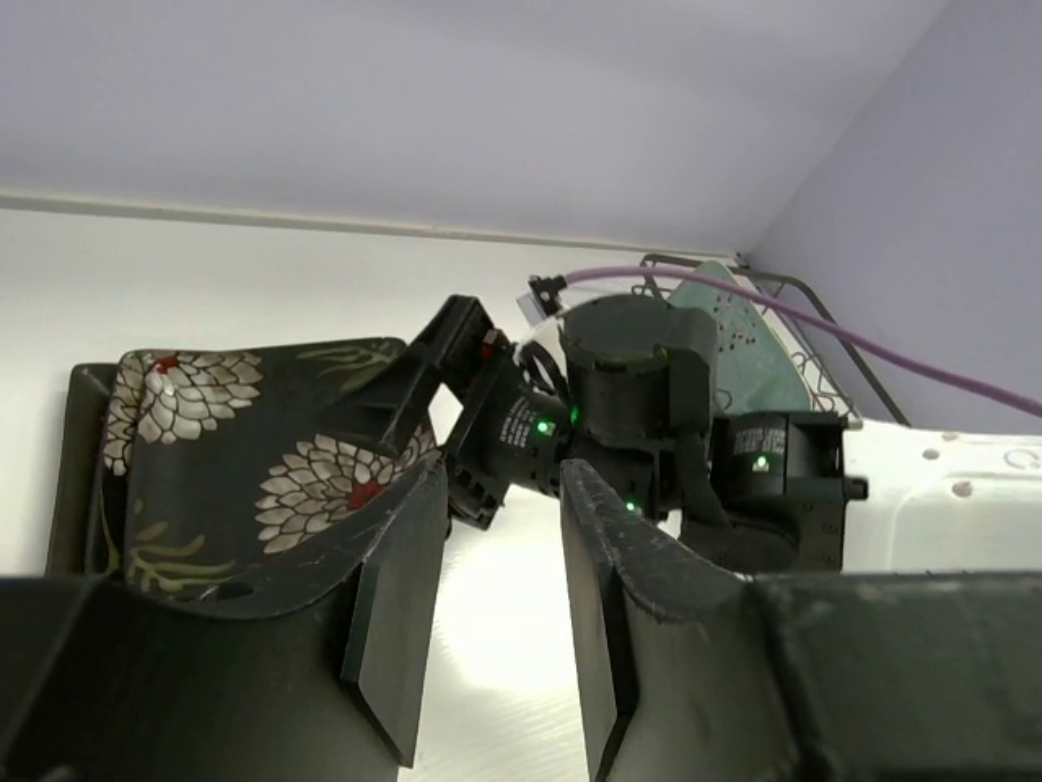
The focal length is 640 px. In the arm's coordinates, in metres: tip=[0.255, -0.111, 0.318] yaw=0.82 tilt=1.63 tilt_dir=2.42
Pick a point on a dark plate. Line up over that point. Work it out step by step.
Dark plate: at (78, 465)
Spot straight below the gripper: (321, 769)
Gap right in the picture ~ -0.185 m
Gap up in the picture ~ 0.150 m
Picture right, in the arm's axes = (cos(yaw), sin(yaw)) = (cos(0.82), sin(0.82)) = (0.682, 0.731)
Picture up, in the arm's axes = (-sin(yaw), cos(yaw)) = (-0.731, 0.682)
Move = gap right * picture right + gap up * picture up = -0.185 * (0.682, 0.731) + 0.150 * (-0.731, 0.682) = (-0.236, -0.033) m
Goal = tip + move = (0.255, -0.111) + (-0.236, -0.033) = (0.019, -0.144) m
Distance to move = sqrt((-0.236)**2 + (-0.033)**2) = 0.238 m
Lined up to begin with (within 0.02 m)? 0.238 >= 0.02, so no
